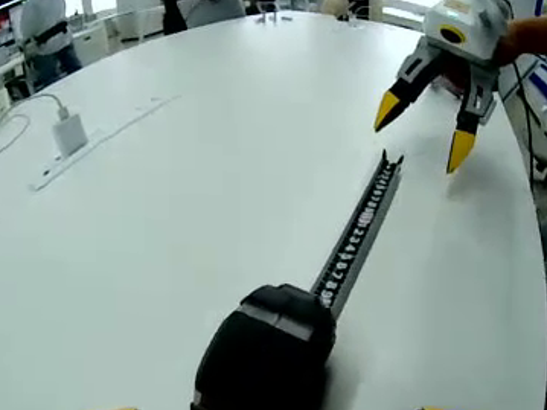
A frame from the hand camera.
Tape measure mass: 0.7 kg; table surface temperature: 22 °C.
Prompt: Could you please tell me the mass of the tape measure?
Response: The mass of the tape measure is 0.7 kg.

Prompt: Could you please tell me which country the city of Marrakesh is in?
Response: Marrakesh is in Morocco.

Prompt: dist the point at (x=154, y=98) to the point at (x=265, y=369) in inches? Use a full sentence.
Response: The real-world distance between the point at (x=154, y=98) and the point at (x=265, y=369) is approximately 22.2 inches.

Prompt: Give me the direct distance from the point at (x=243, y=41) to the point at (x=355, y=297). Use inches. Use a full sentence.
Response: distance from the point at (x=243, y=41) to the point at (x=355, y=297) is roughly 36.9 inches

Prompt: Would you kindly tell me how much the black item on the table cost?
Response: I can't tell from the photo.

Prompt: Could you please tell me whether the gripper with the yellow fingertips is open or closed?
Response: The gripper is open.

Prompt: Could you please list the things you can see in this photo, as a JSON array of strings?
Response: ["tape measure", "white table", "gripper with yellow fingertips", "white plug adapter", "cable", "hand", "person in the background"]

